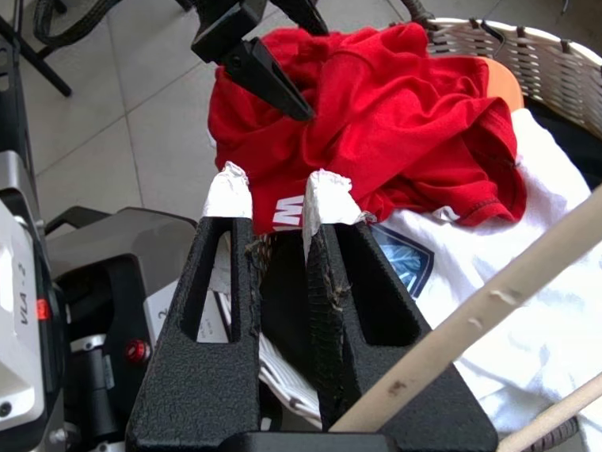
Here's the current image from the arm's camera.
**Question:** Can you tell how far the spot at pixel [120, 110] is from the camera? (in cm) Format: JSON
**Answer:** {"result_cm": 121.8}

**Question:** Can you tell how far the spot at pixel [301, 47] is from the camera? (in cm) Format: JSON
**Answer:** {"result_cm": 39.0}

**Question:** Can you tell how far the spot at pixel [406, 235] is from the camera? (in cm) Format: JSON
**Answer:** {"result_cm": 39.4}

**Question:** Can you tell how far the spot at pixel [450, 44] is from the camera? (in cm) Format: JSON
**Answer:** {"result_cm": 48.5}

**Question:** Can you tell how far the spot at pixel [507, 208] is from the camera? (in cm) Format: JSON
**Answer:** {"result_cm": 37.3}

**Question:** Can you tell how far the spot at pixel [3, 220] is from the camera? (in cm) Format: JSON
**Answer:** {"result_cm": 41.8}

